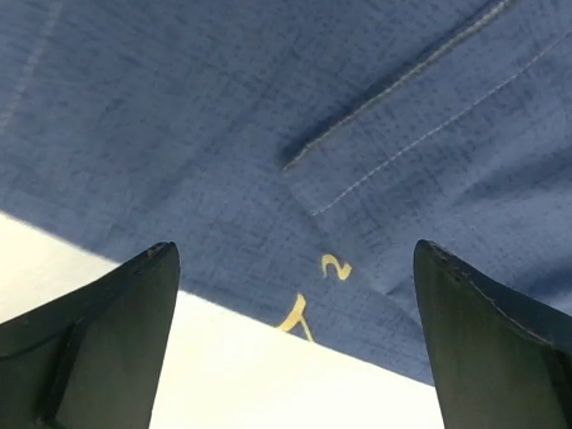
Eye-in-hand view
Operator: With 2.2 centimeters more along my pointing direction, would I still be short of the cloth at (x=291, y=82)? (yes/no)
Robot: yes
